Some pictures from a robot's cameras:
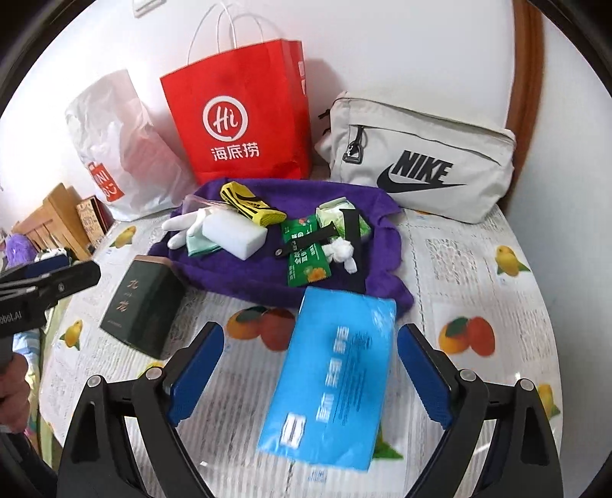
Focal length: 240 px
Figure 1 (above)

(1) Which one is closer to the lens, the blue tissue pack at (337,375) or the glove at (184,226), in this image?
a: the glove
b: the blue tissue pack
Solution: b
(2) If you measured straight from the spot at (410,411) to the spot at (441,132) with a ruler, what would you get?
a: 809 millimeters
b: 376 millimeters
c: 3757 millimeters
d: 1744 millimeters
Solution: b
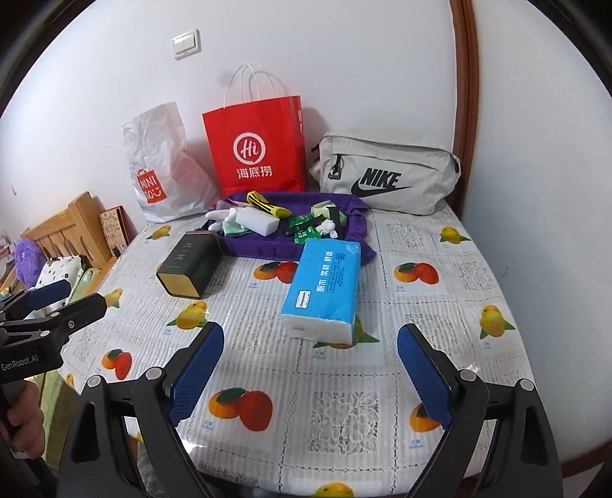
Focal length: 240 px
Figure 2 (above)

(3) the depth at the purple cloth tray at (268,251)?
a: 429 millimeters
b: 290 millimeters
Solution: a
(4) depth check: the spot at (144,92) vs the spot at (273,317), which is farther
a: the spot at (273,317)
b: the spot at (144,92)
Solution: b
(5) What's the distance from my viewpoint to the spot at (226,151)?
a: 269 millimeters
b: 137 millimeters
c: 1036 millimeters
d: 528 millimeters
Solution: d
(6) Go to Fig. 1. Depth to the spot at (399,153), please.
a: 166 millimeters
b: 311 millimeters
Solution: b
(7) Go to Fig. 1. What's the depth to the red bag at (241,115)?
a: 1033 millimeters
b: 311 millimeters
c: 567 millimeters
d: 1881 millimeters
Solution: b
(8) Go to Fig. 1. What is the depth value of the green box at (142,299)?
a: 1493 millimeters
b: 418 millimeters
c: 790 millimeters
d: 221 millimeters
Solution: d
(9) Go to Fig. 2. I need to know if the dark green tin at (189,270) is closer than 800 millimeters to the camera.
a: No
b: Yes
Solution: b
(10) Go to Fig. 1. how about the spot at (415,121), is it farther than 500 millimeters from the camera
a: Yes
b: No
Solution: b
